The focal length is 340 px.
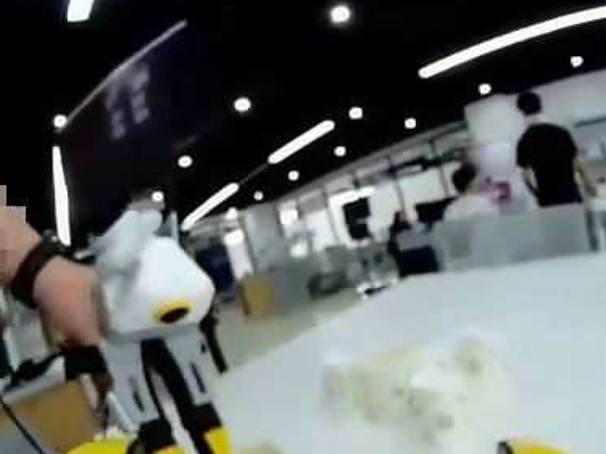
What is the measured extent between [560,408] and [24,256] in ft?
1.751

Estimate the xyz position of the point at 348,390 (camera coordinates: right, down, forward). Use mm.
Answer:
(56, 199, 380)

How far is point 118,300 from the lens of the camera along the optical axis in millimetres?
191

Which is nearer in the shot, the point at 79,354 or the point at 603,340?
the point at 79,354

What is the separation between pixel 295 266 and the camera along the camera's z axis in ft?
17.720

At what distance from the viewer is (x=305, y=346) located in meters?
0.792

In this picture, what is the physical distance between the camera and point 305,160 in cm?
567.5

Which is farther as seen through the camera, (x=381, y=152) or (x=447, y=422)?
(x=381, y=152)

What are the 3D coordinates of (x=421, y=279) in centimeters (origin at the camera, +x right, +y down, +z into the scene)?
(46.2, 19.4, 126.5)

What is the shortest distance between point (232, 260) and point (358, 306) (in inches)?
179.06

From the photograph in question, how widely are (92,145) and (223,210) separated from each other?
4785 mm

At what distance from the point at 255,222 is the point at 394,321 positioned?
4.856 metres

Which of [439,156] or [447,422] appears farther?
[439,156]

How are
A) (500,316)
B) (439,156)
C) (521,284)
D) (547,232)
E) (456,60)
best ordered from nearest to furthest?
(500,316) < (521,284) < (547,232) < (456,60) < (439,156)

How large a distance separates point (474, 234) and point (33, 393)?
2.223 m

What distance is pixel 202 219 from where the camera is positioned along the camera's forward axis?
18.116ft

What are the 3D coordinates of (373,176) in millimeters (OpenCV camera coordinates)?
(1154, -872, 5605)

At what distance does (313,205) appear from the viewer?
5.590 meters

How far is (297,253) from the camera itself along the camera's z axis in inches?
215.04

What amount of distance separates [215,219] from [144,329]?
5.490m

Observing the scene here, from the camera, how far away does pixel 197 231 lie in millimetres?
5487

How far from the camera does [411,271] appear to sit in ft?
15.226

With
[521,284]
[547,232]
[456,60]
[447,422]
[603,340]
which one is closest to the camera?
[447,422]
